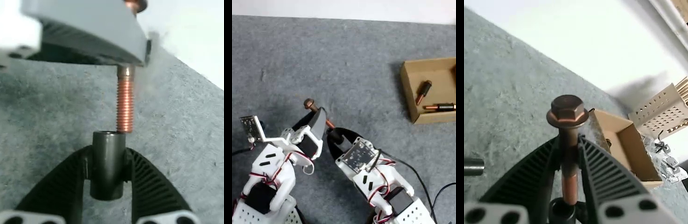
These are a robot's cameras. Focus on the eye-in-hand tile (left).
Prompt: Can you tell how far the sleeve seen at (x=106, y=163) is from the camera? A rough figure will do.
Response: Its depth is about 112 mm.

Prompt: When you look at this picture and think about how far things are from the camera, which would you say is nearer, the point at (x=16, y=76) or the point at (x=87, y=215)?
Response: The nearer one is the point at (x=87, y=215).

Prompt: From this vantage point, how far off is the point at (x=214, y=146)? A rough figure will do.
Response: It's 300 mm away.

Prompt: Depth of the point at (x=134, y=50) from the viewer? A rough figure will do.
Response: It's 88 mm away.

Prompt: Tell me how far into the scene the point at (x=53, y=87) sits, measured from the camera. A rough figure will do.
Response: Roughly 295 mm from the viewpoint.

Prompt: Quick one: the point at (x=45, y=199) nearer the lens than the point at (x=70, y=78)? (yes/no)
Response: yes

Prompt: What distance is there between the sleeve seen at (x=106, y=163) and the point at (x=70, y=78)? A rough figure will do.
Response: approx 230 mm

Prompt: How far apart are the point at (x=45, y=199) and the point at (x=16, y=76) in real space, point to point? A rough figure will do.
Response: My estimate is 247 mm.

